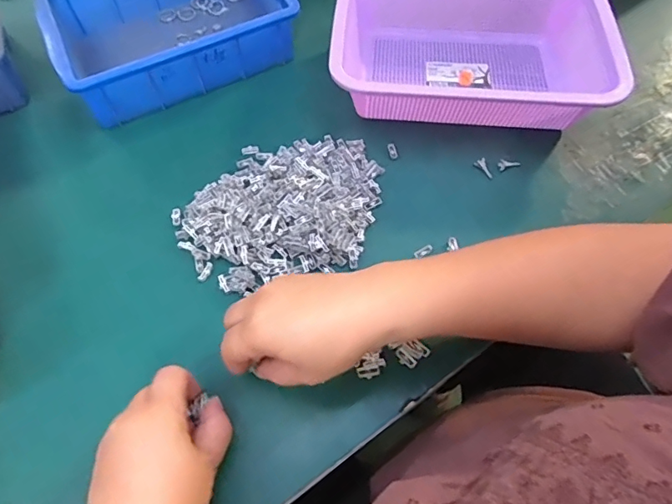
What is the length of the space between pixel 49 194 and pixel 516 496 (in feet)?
1.450

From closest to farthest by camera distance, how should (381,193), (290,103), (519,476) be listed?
(519,476) < (381,193) < (290,103)

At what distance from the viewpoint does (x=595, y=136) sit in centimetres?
48.0

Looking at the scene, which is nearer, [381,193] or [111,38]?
[381,193]

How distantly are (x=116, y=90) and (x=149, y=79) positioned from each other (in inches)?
1.27

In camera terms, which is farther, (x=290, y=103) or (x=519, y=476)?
(x=290, y=103)

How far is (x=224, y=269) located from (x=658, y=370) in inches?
11.97

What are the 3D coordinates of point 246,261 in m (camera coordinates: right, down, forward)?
(-0.076, 0.005, 0.415)

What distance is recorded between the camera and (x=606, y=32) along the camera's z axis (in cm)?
44.7

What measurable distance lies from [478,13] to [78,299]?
1.636 feet

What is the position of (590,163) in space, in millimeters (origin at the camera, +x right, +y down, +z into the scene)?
(243, -88, 468)

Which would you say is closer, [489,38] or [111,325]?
[111,325]

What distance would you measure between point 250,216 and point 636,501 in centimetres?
31.3

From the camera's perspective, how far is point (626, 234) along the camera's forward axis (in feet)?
1.021

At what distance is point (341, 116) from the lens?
0.484 meters

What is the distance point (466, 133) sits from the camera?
47.6 centimetres

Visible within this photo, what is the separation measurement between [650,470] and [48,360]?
39.4 cm

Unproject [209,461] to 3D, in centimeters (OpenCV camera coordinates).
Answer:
(-7.8, 12.5, 31.8)

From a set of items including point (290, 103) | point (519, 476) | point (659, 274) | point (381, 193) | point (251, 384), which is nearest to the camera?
point (519, 476)

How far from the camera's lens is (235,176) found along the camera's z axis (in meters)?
0.443

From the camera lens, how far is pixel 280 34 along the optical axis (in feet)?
1.612

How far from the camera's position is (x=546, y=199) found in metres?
0.451

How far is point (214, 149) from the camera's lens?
1.552ft
